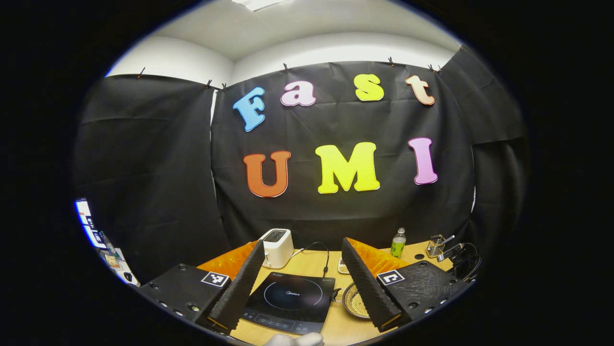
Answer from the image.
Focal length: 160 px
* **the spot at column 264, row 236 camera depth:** 25 in.
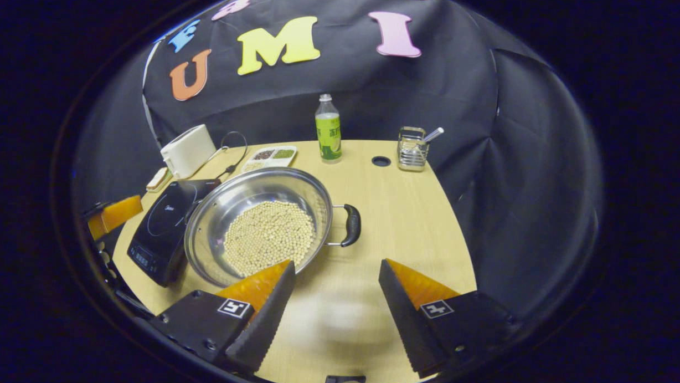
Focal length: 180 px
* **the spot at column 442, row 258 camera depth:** 10 in.
